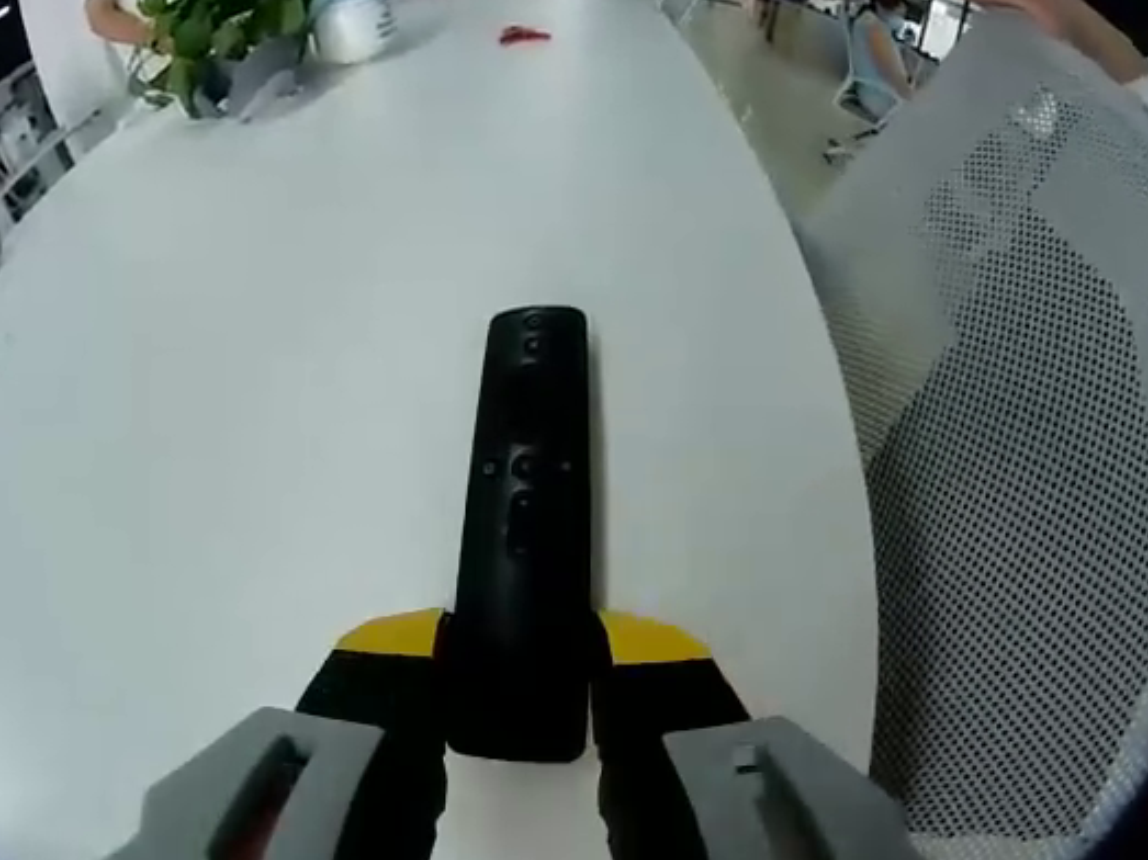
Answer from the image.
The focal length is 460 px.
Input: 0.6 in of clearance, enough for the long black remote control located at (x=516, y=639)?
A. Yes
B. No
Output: B.
